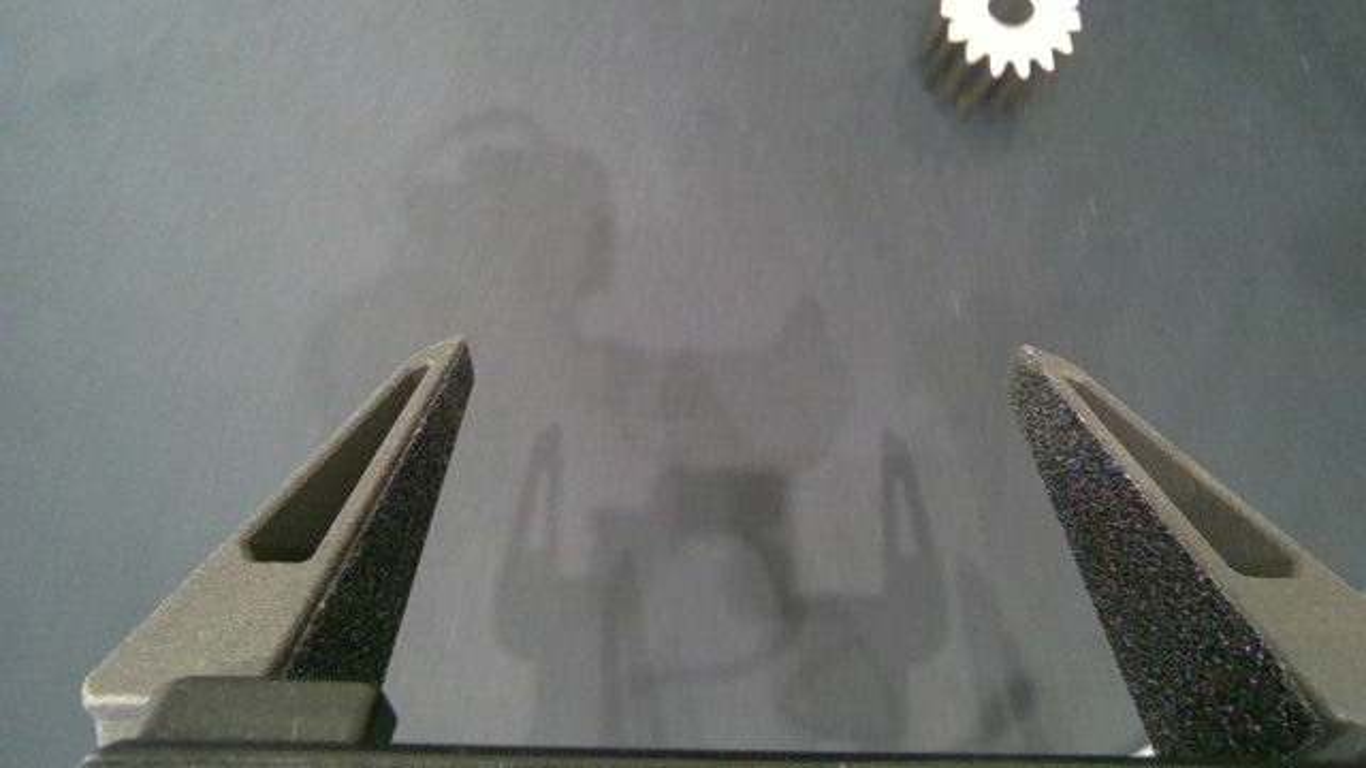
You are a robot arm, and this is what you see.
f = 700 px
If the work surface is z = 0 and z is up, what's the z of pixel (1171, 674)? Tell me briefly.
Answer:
Its height is 130 millimeters.
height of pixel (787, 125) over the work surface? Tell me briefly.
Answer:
It's 0 millimeters up.
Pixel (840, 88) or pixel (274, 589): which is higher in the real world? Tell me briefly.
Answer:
Pixel (274, 589) is higher.
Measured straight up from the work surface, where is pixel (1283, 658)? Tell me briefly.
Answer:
Its height is 147 millimeters.
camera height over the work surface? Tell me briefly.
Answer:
It's 214 millimeters up.
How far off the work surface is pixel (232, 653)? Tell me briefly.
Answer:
Its height is 144 millimeters.
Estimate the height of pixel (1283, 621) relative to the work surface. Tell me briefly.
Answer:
It's 143 millimeters up.
